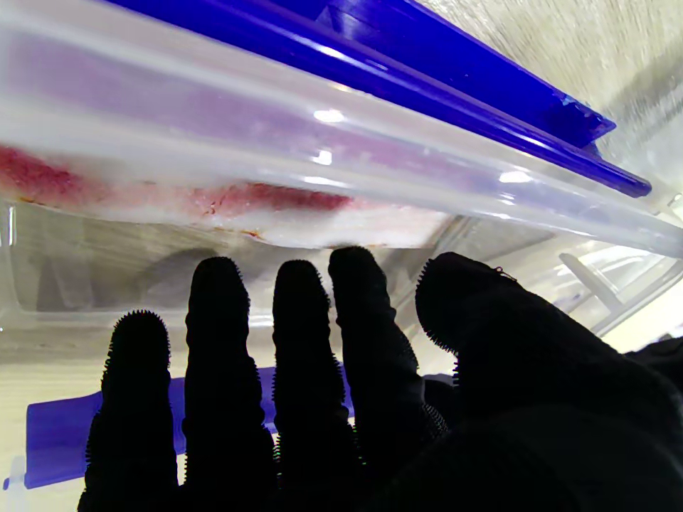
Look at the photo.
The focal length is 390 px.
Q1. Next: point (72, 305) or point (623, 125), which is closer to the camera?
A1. Point (72, 305).

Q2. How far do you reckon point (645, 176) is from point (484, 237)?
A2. 111 millimetres.

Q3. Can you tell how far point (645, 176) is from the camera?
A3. 219 millimetres.

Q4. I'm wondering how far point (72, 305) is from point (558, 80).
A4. 187 millimetres.

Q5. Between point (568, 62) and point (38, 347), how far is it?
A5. 215 millimetres.

